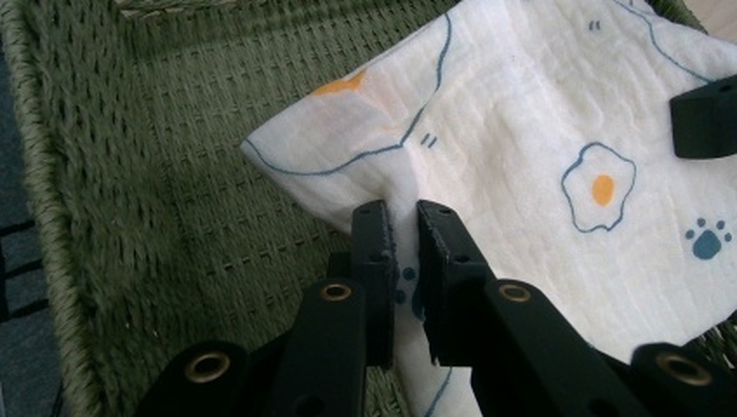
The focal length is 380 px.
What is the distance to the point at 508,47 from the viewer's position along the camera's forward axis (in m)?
0.12

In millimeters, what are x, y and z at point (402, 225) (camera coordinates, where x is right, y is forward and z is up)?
(9, 94, -4)

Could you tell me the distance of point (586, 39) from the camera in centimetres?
11.7

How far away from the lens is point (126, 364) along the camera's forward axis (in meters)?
0.11

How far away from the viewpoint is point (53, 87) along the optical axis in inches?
4.99

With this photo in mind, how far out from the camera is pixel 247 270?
0.21 meters

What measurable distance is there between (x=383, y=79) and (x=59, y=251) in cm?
10.0

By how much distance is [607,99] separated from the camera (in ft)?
0.37

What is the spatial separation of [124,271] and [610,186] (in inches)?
6.49

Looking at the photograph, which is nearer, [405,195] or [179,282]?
[405,195]

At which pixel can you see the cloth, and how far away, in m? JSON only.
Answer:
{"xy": [537, 164], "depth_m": 0.105}

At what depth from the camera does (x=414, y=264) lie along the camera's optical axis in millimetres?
92

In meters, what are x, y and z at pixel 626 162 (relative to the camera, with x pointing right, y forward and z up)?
(0.079, 0.113, 0.014)

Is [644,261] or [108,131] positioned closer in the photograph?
[644,261]

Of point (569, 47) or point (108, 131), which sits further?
point (108, 131)

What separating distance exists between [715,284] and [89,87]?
243 mm

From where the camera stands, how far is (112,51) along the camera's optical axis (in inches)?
8.34

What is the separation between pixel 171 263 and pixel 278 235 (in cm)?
6.1
